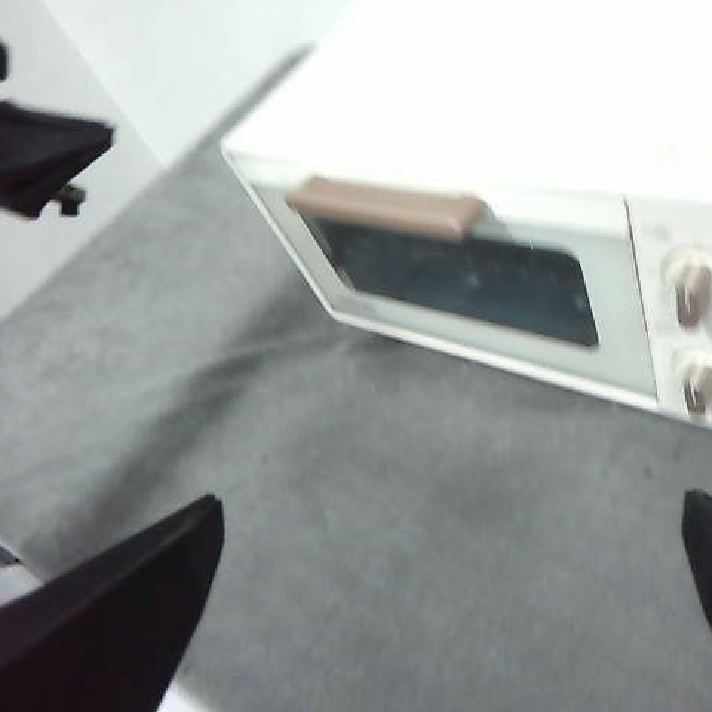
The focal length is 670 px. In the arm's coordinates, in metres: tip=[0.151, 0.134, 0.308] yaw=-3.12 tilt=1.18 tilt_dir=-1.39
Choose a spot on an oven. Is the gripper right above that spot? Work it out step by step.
Oven: at (559, 106)
Spot straight below the gripper: below the image
Gap right in the image ~ 0.032 m
Gap up in the image ~ 0.287 m
Image right, in the arm's axes = (cos(yaw), sin(yaw)) = (cos(-3.12), sin(-3.12)) = (-1.000, -0.022)
Image up, in the arm's axes = (-sin(yaw), cos(yaw)) = (0.022, -1.000)
Move = gap right * image right + gap up * image up = 0.032 * (-1.000, -0.022) + 0.287 * (0.022, -1.000) = (-0.026, -0.288) m
Goal = tip + move = (0.151, 0.134) + (-0.026, -0.288) = (0.125, -0.154) m
Length of the move = sqrt((-0.026)**2 + (-0.288)**2) = 0.289 m
Lined up (within 0.02 m)? 0.289 >= 0.02, so no
